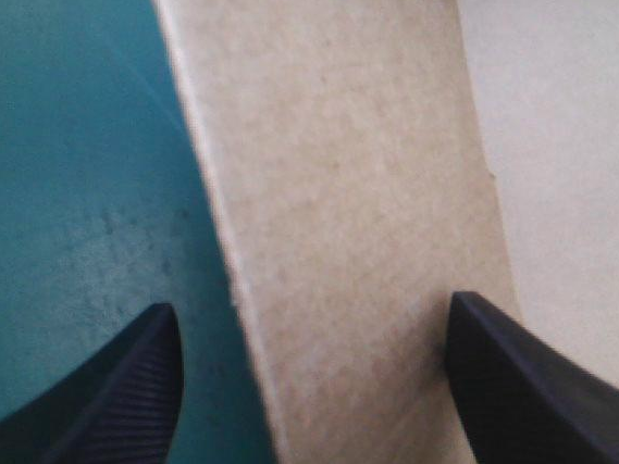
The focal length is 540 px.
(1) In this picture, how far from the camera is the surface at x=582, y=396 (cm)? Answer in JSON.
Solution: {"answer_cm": 7.8}
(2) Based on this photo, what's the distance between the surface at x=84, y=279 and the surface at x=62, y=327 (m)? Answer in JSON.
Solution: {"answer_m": 0.022}
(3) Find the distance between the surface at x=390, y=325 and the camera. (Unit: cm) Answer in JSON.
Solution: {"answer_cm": 11.1}
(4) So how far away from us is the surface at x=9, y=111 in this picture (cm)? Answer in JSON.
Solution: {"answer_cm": 19.7}
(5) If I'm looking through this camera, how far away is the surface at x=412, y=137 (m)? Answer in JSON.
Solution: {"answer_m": 0.128}
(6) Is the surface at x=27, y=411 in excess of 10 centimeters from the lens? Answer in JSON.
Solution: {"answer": false}
